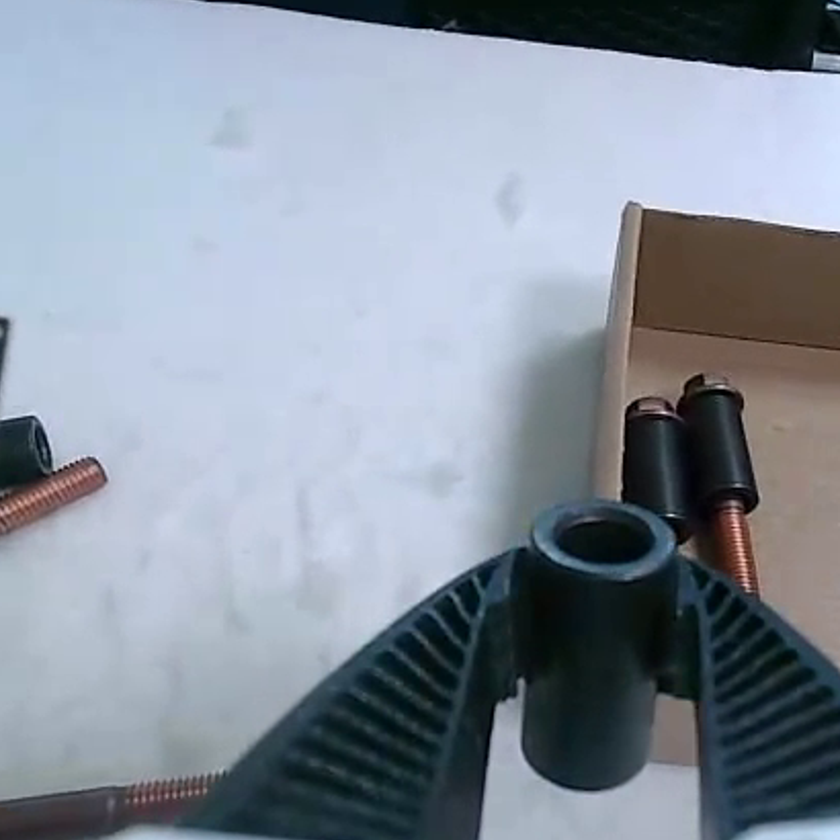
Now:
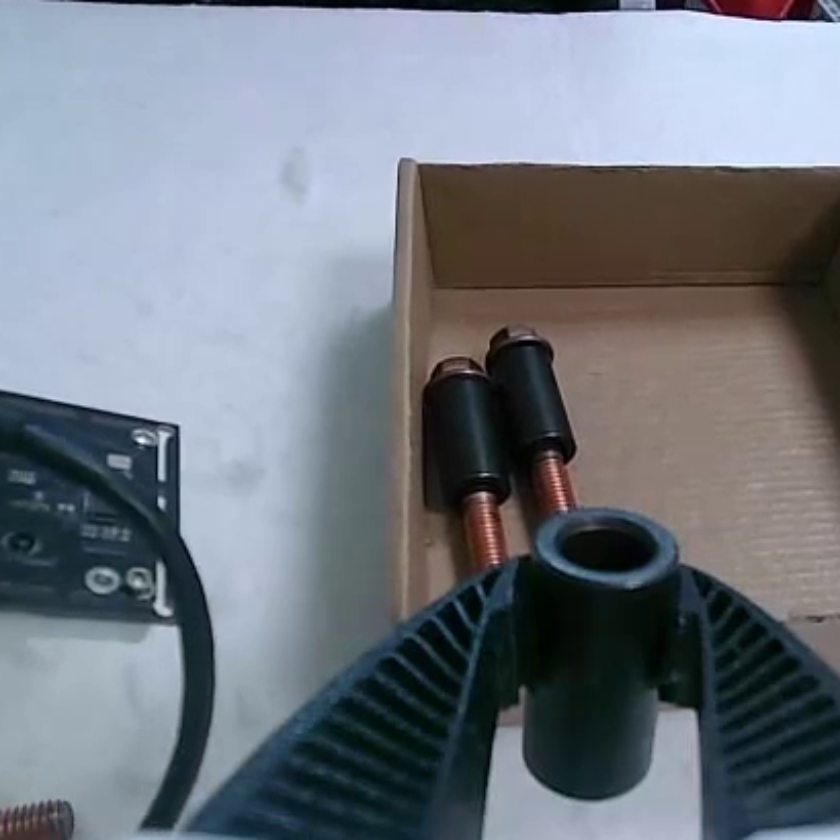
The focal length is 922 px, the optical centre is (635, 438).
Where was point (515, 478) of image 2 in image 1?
[696, 522]
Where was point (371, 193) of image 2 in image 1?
[579, 226]
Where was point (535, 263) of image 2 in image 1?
[732, 313]
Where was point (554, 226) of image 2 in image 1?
[758, 281]
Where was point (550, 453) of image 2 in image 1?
[733, 503]
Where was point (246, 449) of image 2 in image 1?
[446, 456]
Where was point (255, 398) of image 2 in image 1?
[458, 408]
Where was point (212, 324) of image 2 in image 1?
[425, 333]
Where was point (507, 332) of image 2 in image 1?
[702, 379]
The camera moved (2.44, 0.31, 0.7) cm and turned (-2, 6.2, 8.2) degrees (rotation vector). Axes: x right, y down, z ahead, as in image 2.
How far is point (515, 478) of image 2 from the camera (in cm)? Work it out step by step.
In image 1: (696, 522)
Lens distortion: small
Without the rotation = (696, 522) rotated by (2, -6.2, -8.2) degrees = (605, 487)
Disparity in x = 605 - 515 = 90 px
Pixels from centre = 605 - 635 = -30 px
Depth = (focal length * move right - pixels from centre * move ahead) / disparity = (922 * 2.44 - (-30) * 0.7) / 90 = (2249.68 - (-21)) / 90 = 2270.68 / 90 = 25.2 cm
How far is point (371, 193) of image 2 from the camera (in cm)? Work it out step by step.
In image 1: (579, 226)
Lens distortion: small
Without the rotation = (579, 226) rotated by (2, -6.2, -8.2) degrees = (444, 206)
Disparity in x = 444 - 371 = 73 px
Pixels from centre = 444 - 635 = -191 px
Depth = (focal length * move right - pixels from centre * move ahead) / disparity = (922 * 2.44 - (-191) * 0.7) / 73 = (2249.68 - (-133.7)) / 73 = 2383.38 / 73 = 32.6 cm
